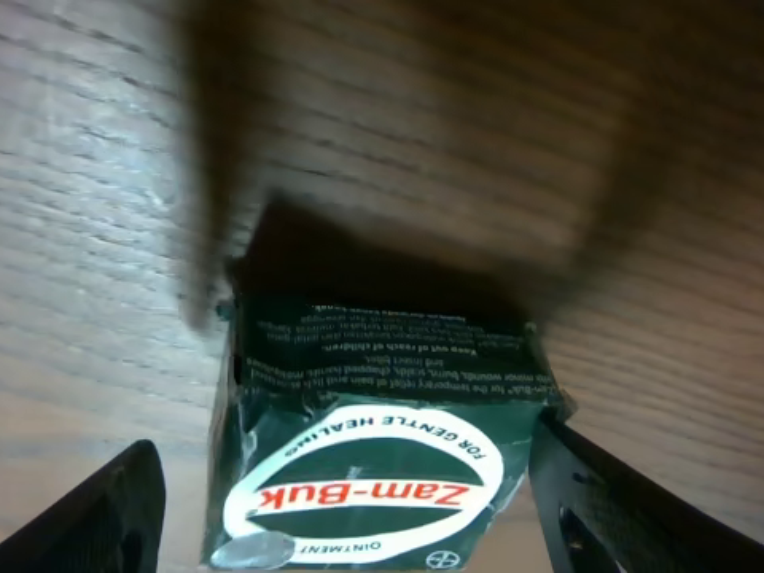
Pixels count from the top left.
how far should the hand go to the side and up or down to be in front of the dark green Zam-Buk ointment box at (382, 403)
right: 0.8 centimetres / up: 2.1 centimetres
